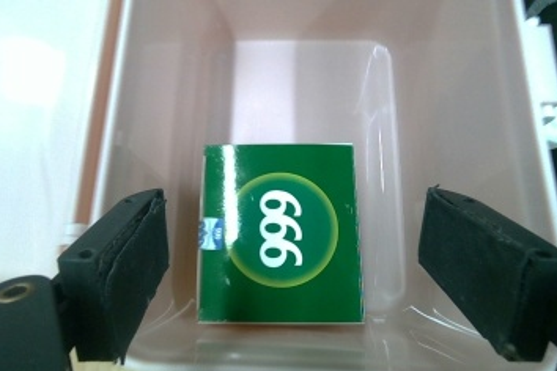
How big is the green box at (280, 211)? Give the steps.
Actual span ≈ 8.3 cm
Edge pixels: (280, 145), (280, 323)
Span in pixels = 323 − 145 = 178 px
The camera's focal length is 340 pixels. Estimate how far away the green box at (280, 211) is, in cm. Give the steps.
Distance = focal length × actual span / span in pixels = 340 × 8.3 / 178 = 15.9 cm
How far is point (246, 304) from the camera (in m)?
0.152
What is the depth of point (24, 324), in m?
0.054
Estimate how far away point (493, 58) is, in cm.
14.3
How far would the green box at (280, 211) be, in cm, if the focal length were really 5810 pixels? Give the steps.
Distance = focal length × actual span / span in pixels = 5810 × 8.3 / 178 = 270.9 cm
